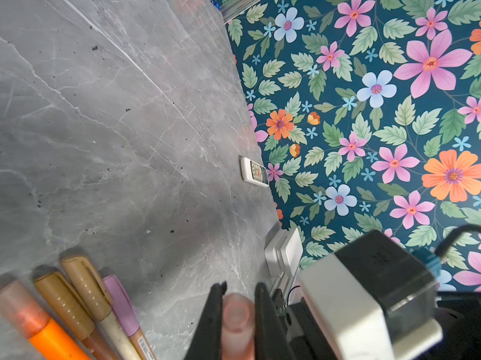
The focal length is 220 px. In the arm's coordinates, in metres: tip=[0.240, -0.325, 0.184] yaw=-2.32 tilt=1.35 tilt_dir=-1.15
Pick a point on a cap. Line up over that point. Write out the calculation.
Cap: pixel (123, 307)
Going straight down, the gripper lands at: (49, 315)
Offset right in the image ≈ 0.058 m
Offset up in the image ≈ 0.011 m
Image right, in the arm's axes = (cos(yaw), sin(yaw)) = (cos(-2.32), sin(-2.32)) = (-0.681, -0.732)
Image up, in the arm's axes = (-sin(yaw), cos(yaw)) = (0.732, -0.681)
Move = offset right × image right + offset up × image up = 0.058 × (-0.681, -0.732) + 0.011 × (0.732, -0.681) = (-0.031, -0.050) m
Target = tip + move = (0.240, -0.325) + (-0.031, -0.050) = (0.209, -0.375) m
Distance to move = √((-0.031)² + (-0.050)²) = 0.059 m
Lined up already (within 0.02 m)? 0.059 ≥ 0.02, so no
